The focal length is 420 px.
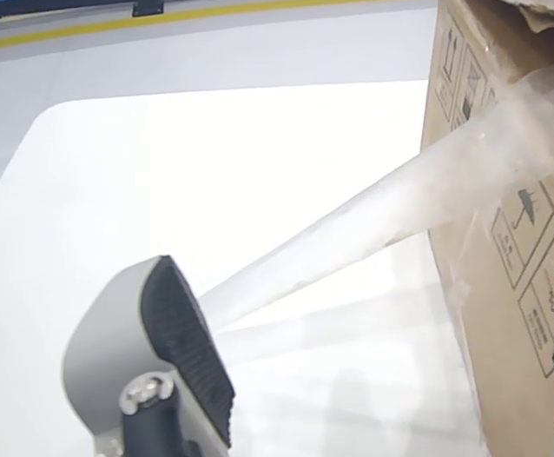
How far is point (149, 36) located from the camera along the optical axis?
2.090 meters

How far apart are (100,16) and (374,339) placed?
7.997 feet

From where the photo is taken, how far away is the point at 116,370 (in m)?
0.094

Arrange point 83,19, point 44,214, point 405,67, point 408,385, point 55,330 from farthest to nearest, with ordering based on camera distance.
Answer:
point 83,19 > point 405,67 > point 44,214 > point 55,330 > point 408,385

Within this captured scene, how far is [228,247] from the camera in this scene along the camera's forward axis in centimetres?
33.6

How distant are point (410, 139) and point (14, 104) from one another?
1847 mm

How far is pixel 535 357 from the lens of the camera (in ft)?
0.453

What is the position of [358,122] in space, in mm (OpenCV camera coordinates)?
(79, -105, 409)

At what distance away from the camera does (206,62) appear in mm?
1877

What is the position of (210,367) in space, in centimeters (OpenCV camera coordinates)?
(-1.8, 3.7, 11.4)

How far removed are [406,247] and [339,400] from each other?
12.9 cm

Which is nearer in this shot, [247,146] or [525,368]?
[525,368]

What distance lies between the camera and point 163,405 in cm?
8.6

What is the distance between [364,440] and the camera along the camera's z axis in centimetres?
22.6

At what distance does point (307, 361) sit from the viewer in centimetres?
26.5

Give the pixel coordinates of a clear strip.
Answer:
(372, 209)

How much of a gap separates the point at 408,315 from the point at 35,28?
2.530 m

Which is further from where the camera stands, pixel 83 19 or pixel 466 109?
pixel 83 19
